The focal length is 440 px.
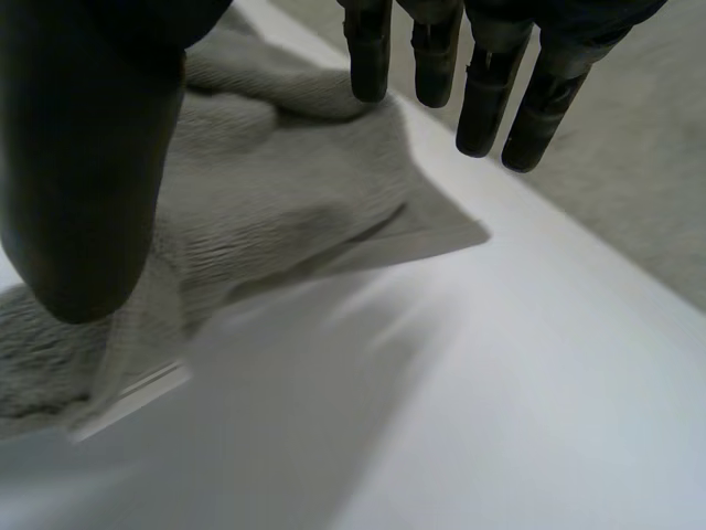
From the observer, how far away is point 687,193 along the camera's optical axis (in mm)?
520

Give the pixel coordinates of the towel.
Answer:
(276, 188)

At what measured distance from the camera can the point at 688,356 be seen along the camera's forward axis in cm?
42.3

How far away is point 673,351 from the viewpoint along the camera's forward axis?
0.415 m

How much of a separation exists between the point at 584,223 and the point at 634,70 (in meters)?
0.194

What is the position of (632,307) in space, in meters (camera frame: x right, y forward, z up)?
(0.297, 0.451, -0.048)

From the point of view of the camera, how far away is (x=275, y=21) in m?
0.695

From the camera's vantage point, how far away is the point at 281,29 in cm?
68.0

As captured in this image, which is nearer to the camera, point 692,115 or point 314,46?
point 692,115

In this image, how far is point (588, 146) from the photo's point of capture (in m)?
0.562

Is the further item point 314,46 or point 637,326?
point 314,46

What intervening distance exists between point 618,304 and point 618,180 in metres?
0.199

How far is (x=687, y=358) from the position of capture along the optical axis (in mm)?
418

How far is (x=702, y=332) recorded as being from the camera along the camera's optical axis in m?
0.491

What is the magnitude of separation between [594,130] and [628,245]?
15.7cm

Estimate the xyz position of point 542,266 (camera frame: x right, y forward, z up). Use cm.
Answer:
(18.9, 42.5, -0.5)

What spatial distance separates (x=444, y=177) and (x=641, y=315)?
0.830 feet
